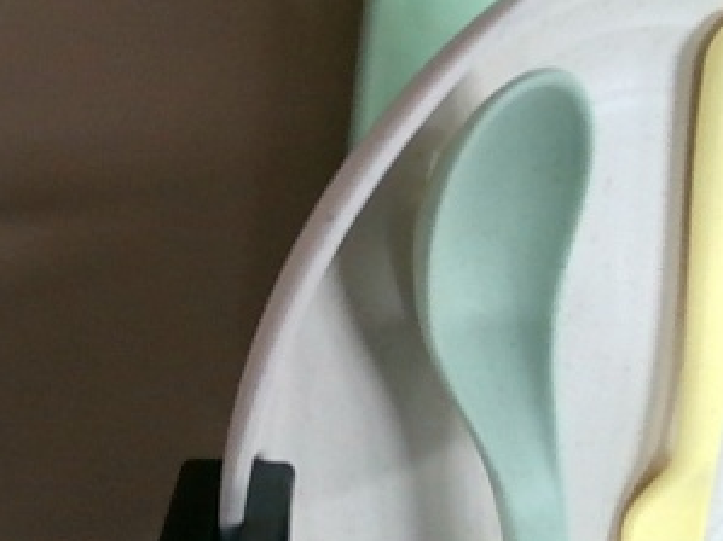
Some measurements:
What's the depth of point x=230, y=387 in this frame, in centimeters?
28.2 cm.
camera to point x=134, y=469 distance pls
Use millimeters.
277 mm.
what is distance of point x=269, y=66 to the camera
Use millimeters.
242 mm.
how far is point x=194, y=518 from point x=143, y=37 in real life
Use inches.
4.9 in.
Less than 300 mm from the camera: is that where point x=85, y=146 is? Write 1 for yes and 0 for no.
1
